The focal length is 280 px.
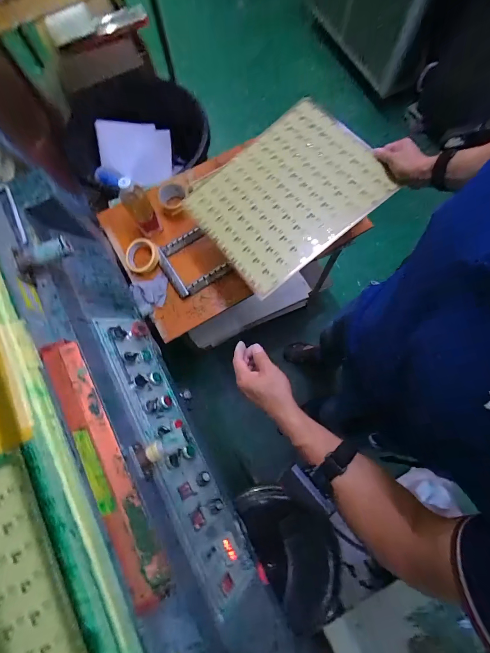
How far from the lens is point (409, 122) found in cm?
161.6

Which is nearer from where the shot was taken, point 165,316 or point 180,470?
point 180,470

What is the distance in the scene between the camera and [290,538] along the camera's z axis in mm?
627

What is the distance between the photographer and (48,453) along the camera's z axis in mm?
411

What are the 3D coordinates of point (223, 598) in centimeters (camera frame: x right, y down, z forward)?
(-3.6, 48.5, 48.4)

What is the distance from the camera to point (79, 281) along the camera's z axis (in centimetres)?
65.1

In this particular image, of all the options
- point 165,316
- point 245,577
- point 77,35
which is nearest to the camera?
point 245,577

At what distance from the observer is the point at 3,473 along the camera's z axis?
15.91 inches

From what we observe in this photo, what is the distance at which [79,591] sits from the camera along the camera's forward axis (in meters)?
0.361

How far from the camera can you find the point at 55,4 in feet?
3.113

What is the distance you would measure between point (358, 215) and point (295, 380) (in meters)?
0.873

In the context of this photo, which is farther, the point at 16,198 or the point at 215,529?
the point at 16,198

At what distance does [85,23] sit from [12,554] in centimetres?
225.4

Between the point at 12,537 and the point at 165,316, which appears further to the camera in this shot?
the point at 165,316

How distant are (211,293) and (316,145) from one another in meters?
0.443

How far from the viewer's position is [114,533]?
15.17 inches

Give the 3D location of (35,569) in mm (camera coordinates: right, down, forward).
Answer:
(-271, 319, 370)

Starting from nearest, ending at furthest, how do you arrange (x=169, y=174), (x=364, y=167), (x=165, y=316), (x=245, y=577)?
(x=245, y=577) < (x=364, y=167) < (x=165, y=316) < (x=169, y=174)

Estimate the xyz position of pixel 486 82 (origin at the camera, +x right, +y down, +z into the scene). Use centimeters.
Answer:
(124.9, -124.9, 145.5)

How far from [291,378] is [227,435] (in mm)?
417

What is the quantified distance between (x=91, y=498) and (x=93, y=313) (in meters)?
0.370

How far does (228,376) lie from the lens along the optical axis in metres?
1.474

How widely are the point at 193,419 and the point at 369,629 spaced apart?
3.109 feet
